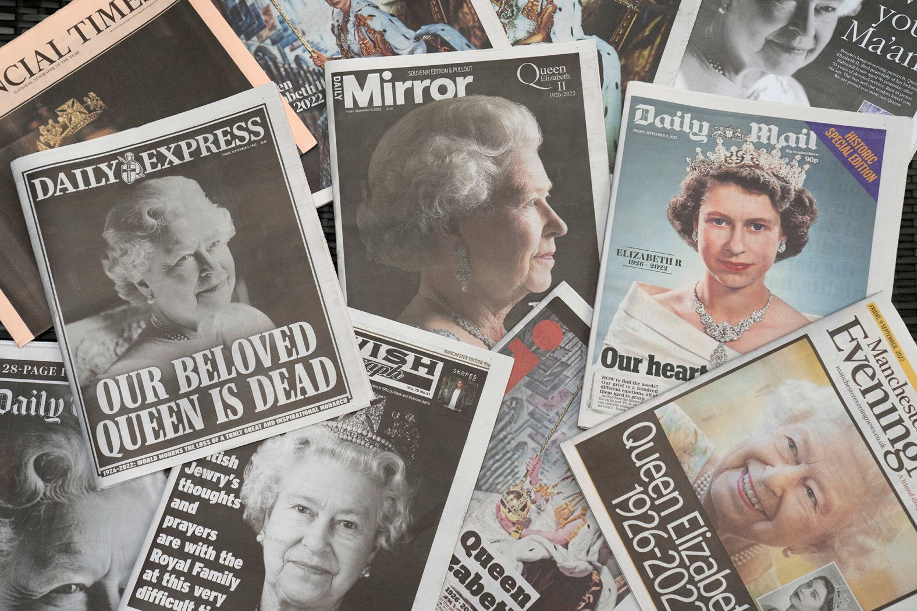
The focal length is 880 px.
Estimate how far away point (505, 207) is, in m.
0.960
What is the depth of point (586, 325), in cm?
95.8
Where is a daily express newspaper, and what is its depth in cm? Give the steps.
Location: (189, 284)
Endpoints: (148, 125), (233, 447)
Span in pixels = sqrt((233 - 148)**2 + (447 - 125)**2) = 333 px
Actual span ~ 36.0 cm
Depth = focal length * actual span / span in pixels = 880 * 36.0 / 333 = 95.1 cm
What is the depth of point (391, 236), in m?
0.961
